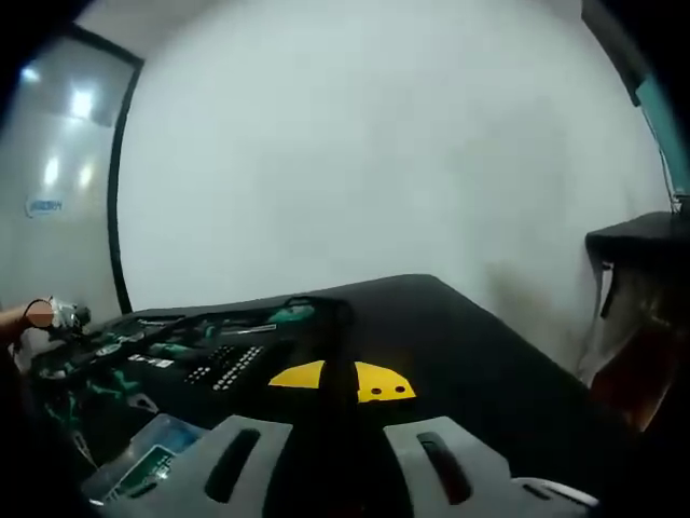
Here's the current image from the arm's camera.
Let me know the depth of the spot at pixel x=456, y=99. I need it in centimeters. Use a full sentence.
Relative to the camera, the spot at pixel x=456, y=99 sits at a depth of 47.3 cm.
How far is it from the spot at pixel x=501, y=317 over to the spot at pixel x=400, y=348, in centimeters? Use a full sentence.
The distance of the spot at pixel x=501, y=317 from the spot at pixel x=400, y=348 is about 57.5 cm.
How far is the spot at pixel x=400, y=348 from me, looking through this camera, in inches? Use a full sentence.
From the lens, the spot at pixel x=400, y=348 is about 6.8 in away.
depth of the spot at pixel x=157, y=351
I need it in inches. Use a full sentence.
Measured from the camera, the spot at pixel x=157, y=351 is 8.0 in away.
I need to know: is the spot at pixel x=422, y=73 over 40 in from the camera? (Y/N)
N
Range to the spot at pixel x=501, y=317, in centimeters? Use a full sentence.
The spot at pixel x=501, y=317 is at a depth of 54.4 cm.
